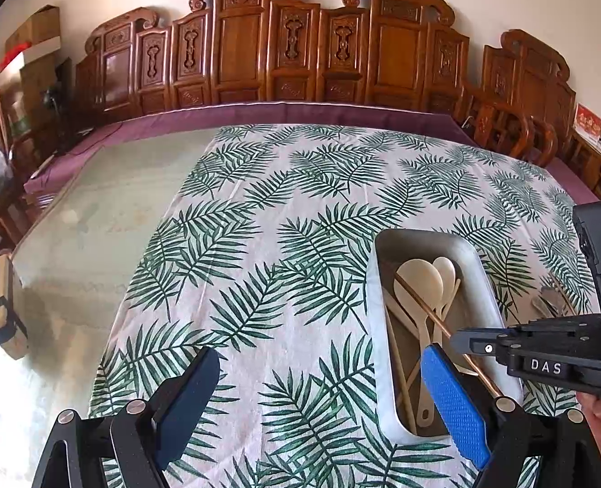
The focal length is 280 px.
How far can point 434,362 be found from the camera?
0.320 feet

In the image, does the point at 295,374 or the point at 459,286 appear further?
the point at 459,286

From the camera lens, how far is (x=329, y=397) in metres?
0.214

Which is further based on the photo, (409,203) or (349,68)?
(349,68)

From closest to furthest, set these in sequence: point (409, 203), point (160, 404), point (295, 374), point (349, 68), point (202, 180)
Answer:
1. point (160, 404)
2. point (295, 374)
3. point (409, 203)
4. point (202, 180)
5. point (349, 68)

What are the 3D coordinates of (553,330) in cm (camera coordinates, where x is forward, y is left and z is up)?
(13.1, -18.2, -5.7)

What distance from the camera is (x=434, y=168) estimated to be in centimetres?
50.2

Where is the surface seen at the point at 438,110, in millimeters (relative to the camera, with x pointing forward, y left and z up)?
(1106, -635, 654)

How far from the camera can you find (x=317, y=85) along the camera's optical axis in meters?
1.108

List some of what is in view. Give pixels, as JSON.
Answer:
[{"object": "bare glass-topped strip", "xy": [95, 218]}]

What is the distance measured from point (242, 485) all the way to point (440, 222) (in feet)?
1.351

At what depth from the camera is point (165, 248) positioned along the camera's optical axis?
0.342 m

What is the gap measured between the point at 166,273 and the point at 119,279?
0.073 meters

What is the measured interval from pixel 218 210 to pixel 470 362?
37.5cm

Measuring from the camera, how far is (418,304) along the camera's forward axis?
0.262 meters

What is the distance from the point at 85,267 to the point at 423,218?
1.671 ft

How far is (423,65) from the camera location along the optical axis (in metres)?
1.000

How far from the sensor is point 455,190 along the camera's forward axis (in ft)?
1.466
